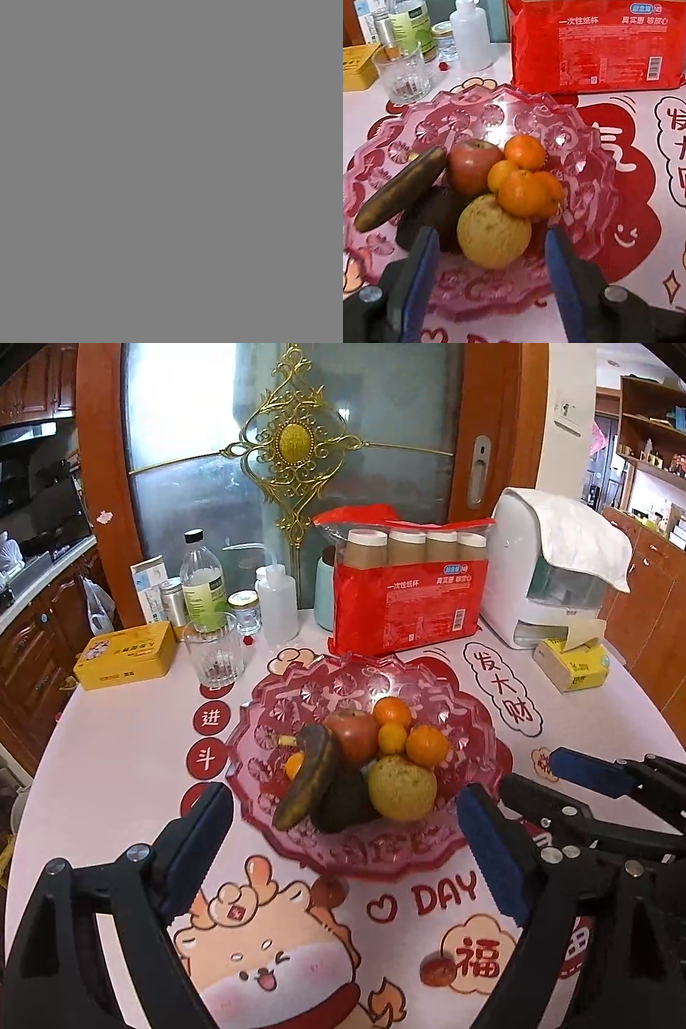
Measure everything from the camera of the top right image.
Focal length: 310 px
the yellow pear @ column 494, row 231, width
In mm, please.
65
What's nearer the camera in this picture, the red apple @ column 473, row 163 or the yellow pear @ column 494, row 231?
yellow pear
